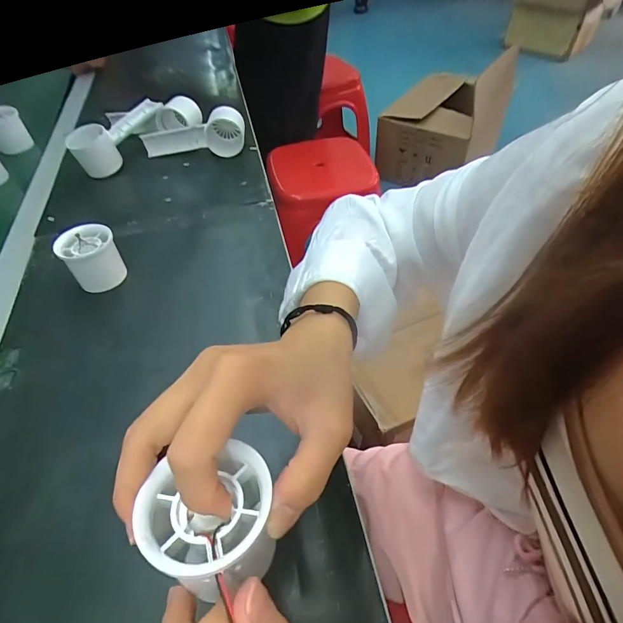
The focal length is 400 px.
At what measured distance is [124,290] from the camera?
0.455m

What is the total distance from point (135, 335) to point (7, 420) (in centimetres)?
12.4

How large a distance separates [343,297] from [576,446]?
159 millimetres

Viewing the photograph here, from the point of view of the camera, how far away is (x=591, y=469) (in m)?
0.191

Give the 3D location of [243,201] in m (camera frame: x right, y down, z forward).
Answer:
(-0.095, -0.153, 0.555)

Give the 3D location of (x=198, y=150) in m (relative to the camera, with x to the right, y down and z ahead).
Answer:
(-0.180, -0.255, 0.635)

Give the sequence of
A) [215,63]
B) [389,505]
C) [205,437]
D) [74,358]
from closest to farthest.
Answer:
[205,437] < [74,358] < [389,505] < [215,63]

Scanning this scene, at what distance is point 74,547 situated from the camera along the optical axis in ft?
0.903

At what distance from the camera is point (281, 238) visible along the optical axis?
1.664ft

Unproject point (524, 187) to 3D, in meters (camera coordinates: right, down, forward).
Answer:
(0.117, -0.069, 0.220)

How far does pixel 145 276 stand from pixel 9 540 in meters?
0.274

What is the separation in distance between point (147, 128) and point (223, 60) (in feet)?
1.058

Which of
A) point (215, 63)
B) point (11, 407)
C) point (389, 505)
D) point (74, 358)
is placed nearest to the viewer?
point (11, 407)

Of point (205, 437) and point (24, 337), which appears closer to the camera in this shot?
point (205, 437)

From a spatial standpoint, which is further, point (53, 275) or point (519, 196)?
point (53, 275)

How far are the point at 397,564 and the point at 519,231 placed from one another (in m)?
0.348

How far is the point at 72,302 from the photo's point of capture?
1.430 feet

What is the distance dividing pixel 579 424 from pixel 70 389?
0.383 m

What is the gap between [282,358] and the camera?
0.621ft

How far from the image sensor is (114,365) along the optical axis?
1.243ft

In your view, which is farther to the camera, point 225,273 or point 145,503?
point 225,273

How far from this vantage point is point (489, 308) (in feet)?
0.789

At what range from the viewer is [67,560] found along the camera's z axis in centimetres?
27.1
